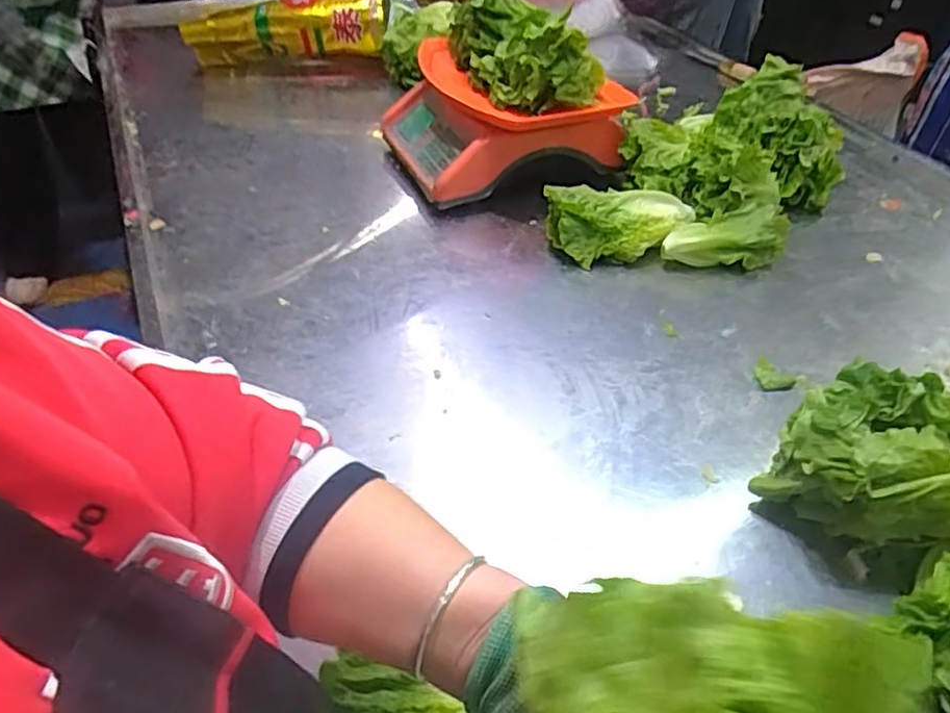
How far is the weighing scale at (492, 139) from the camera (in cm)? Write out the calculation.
Opposite edges: (379, 123), (621, 123)
Physical size ≈ 33.6 cm
Apparent size = 621 - 379 = 242 px
Focal length ≈ 680 px
Distance from the camera = focal length · physical size / apparent size = 680 · 33.6 / 242 = 94.4 cm
